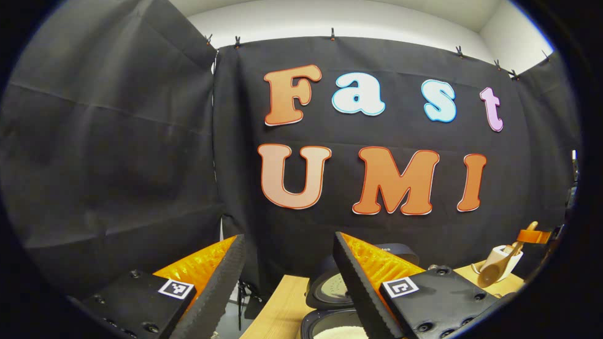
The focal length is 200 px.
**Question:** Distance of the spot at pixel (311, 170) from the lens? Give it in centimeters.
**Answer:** Its depth is about 81.4 centimeters.

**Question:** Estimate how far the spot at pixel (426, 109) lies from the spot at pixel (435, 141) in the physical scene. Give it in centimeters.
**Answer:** roughly 16.3 centimeters

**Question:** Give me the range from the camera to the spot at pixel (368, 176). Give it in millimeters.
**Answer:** 752 millimeters from the camera.

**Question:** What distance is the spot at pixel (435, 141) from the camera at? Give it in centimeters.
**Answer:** Close to 70.3 centimeters.

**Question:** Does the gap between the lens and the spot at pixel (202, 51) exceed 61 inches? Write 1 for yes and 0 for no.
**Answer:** 0

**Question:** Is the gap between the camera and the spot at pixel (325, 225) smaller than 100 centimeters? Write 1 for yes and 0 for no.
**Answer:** 1

